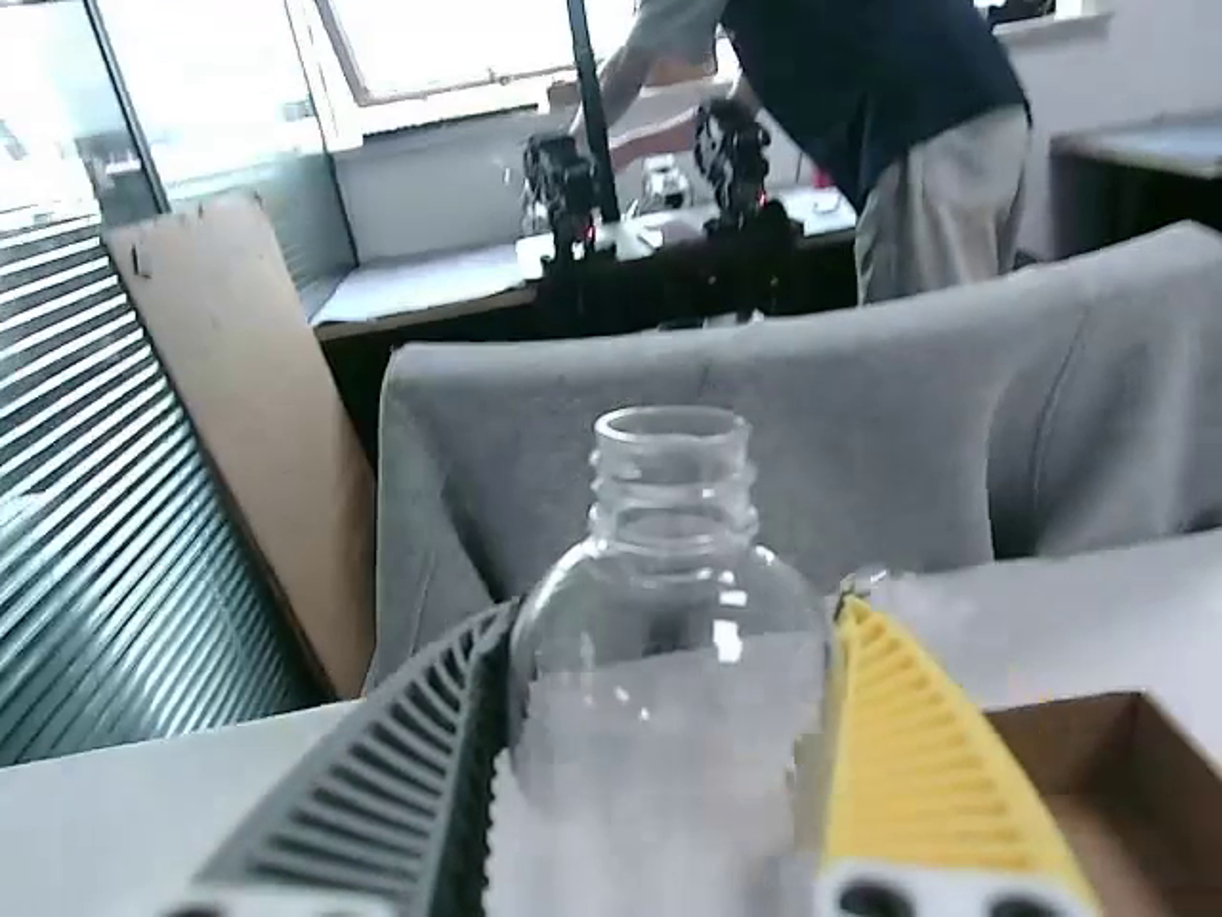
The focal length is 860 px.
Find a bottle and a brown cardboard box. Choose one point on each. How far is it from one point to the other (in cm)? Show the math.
Bottle: pixel (673, 648), depth ≈ 10.3 cm
Brown cardboard box: pixel (1131, 791), depth ≈ 35.9 cm
Gap in the image plane ≈ 23.8 cm
Depth gap = 35.9 - 10.3 = 25.6 cm
Distance = sqrt(gap in the image plane^2 + depth gap^2) = sqrt(23.8^2 + 25.6^2) = 35.0 cm
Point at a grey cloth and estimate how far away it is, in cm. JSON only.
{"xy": [1033, 411], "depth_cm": 52.7}
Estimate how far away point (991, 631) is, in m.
0.47
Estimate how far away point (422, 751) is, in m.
0.09
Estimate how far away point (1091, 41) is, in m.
2.22
